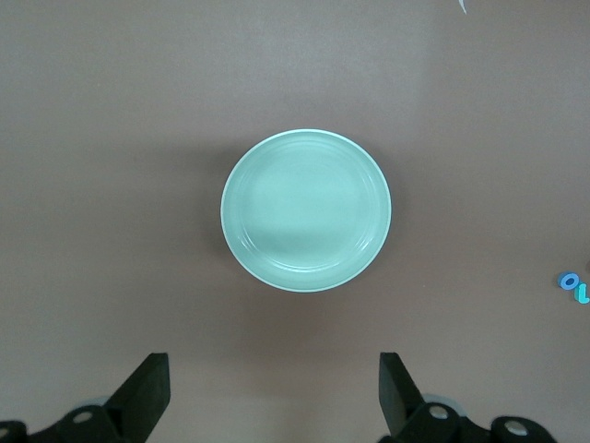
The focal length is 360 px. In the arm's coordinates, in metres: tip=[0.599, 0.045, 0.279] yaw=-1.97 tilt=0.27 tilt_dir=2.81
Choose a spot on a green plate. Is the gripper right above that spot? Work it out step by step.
Green plate: at (306, 200)
Where the gripper would land: (284, 194)
Offset right in the image: about 0.026 m
Offset up in the image: about -0.008 m
Image right, in the arm's axes = (cos(yaw), sin(yaw)) = (cos(-1.97), sin(-1.97)) = (-0.389, -0.921)
Image up, in the arm's axes = (-sin(yaw), cos(yaw)) = (0.921, -0.389)
Move = offset right * image right + offset up * image up = 0.026 * (-0.389, -0.921) + (-0.008) * (0.921, -0.389) = (-0.017, -0.021) m
Goal = tip + move = (0.599, 0.045) + (-0.017, -0.021) = (0.582, 0.024) m
Distance to move = sqrt((-0.017)^2 + (-0.021)^2) = 0.027 m
Lined up (within 0.02 m)? 0.027 >= 0.02, so no
